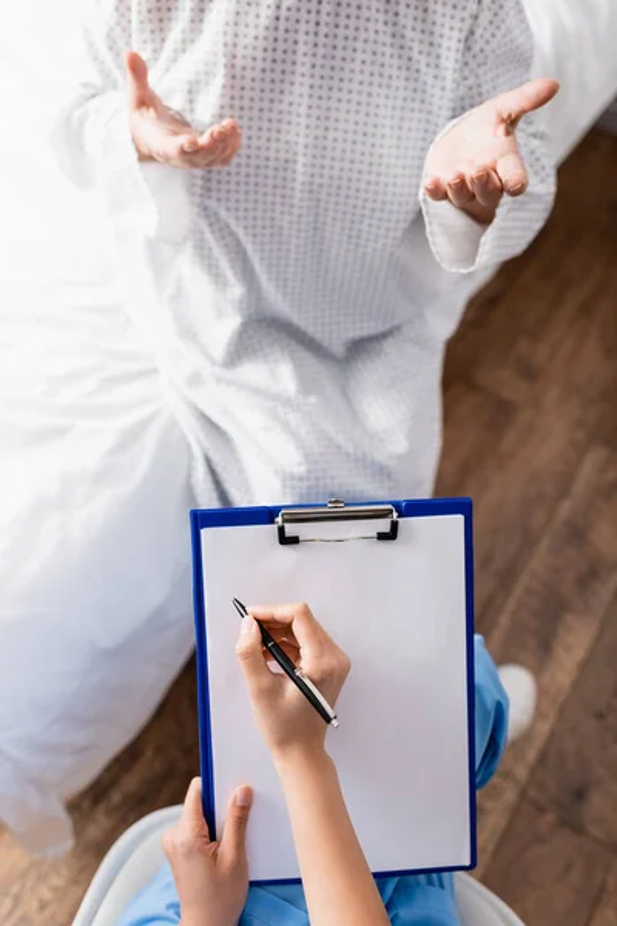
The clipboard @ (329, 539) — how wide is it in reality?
8.8 inches
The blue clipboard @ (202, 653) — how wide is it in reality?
9.1 inches
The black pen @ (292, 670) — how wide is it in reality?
0.4 inches
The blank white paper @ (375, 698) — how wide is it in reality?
8.4 inches
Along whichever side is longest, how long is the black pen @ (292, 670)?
4.7 inches
